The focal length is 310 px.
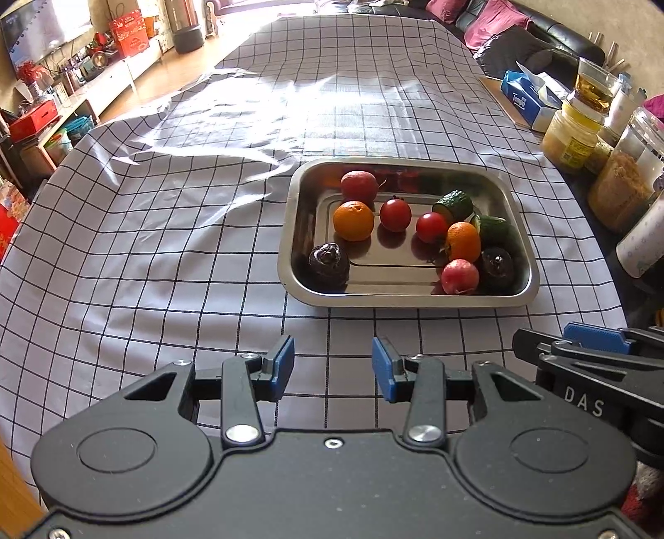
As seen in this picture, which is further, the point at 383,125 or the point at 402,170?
the point at 383,125

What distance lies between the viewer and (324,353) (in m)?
0.262

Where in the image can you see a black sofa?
(552, 37)

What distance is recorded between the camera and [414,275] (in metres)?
0.301

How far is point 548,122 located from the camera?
1.413ft

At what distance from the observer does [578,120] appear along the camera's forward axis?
323 mm

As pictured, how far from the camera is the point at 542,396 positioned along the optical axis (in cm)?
6.7

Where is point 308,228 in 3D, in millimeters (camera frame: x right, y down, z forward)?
(-29, -44, 322)

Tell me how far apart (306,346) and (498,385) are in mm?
200

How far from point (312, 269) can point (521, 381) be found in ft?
0.721

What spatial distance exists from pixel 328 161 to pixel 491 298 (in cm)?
22.8

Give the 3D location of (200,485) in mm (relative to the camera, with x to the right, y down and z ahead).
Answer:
(-25, 40, 43)

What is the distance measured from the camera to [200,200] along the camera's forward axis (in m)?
0.360

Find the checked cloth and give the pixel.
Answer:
(207,231)

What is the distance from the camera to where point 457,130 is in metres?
0.421

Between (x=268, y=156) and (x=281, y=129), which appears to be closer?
(x=268, y=156)

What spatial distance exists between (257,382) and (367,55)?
735 mm

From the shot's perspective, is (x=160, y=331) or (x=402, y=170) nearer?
(x=160, y=331)

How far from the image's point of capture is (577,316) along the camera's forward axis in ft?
0.890
